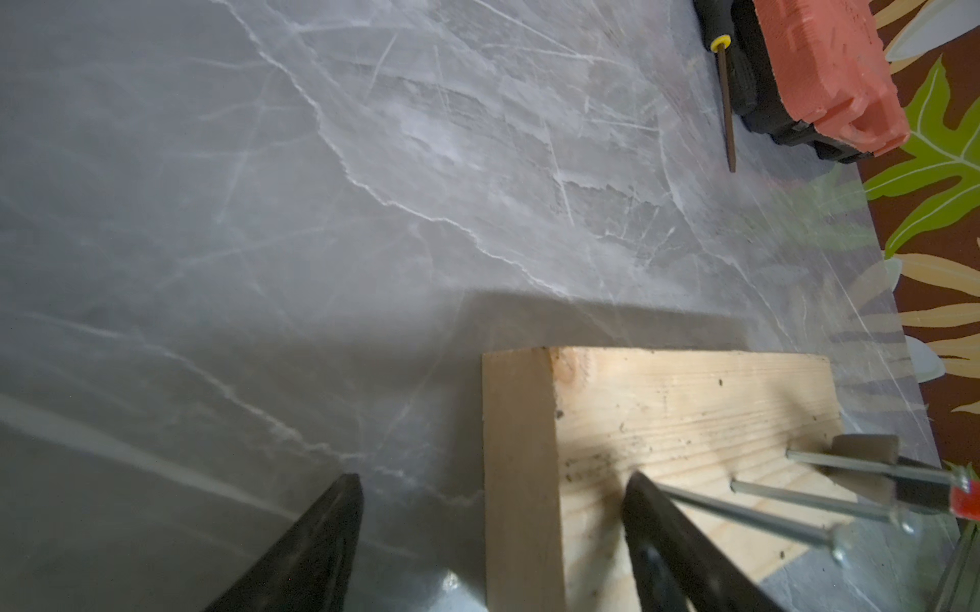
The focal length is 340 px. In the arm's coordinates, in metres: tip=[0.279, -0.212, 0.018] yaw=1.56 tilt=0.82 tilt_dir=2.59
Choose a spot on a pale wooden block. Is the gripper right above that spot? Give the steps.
Pale wooden block: pixel (695, 417)
Where the gripper would land: (454, 476)
Error right in the picture ≈ 0.076 m
Error up in the picture ≈ 0.017 m
Picture right, in the arm's axes = (cos(yaw), sin(yaw)) = (cos(1.56), sin(1.56)) = (0.011, 1.000)
Picture up, in the arm's axes = (-sin(yaw), cos(yaw)) = (-1.000, 0.011)
Move = error right · picture right + error up · picture up = 0.076 · (0.011, 1.000) + 0.017 · (-1.000, 0.011) = (-0.016, 0.076) m
Target = tip + move = (0.279, -0.212) + (-0.016, 0.076) = (0.263, -0.136) m
Length of the move = √((-0.016)² + 0.076²) = 0.078 m
Lined up (within 0.02 m)? 0.078 ≥ 0.02, so no
